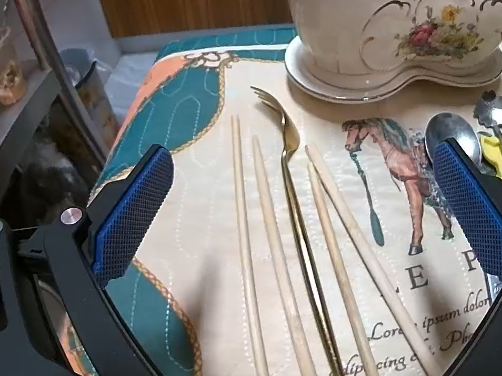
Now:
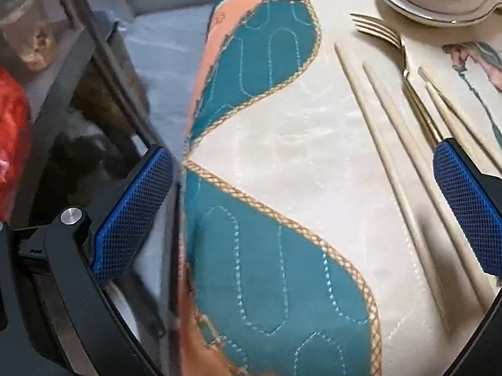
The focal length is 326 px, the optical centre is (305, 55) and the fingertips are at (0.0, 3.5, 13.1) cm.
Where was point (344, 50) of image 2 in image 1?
[240, 123]
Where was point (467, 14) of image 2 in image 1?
[371, 90]
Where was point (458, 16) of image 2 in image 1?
[360, 92]
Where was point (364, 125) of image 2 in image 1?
[234, 200]
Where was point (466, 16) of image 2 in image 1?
[370, 92]
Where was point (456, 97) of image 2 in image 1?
[336, 181]
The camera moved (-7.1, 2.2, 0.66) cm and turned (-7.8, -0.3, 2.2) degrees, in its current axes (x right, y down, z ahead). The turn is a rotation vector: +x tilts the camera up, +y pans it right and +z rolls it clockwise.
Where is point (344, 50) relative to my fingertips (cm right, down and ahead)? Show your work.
In image 1: (240, 123)
Lens distortion: small
Corrected for the turn = (240, 123) rotated by (7.8, 0.3, -2.2) degrees = (245, 80)
Disparity in x = 245 − 344 = -99 px
Pixels from centre = 245 − 305 = -60 px
Depth = (focal length × move right − pixels from centre × move ahead) ÷ disparity = (326 × (-7.1) − (-60) × 0.66) ÷ (-99) = (-2314.6 − (-39.6)) ÷ (-99) = -2275 ÷ (-99) = 23.0 cm
Right of the camera = (x − centre x) × depth ÷ focal length = (344 − 305) × 23.0 ÷ 326 = 2.8 cm
Down from the camera = (y − centre y) × depth ÷ focal length = (50 − 55) × 23.0 ÷ 326 = -0.4 cm
From the fingertips = (right, down, depth) − fingertips = (2.8, -0.4, 23.0) − (0.0, 3.5, 13.1) = (2.8, -3.9, 9.9) cm
Between the fingers? no
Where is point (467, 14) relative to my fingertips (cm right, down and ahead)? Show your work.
In image 1: (371, 90)
Lens distortion: too large to triangulate
Estimated depth ≈ 21.5 cm
Right of the camera ≈ 11.8 cm
Down from the camera ≈ -3.0 cm
From the fingertips = (right, down, depth) − fingertips = (11.8, -3.0, 21.5) − (0.0, 3.5, 13.1) = (11.8, -6.5, 8.4) cm
Between the fingers? no
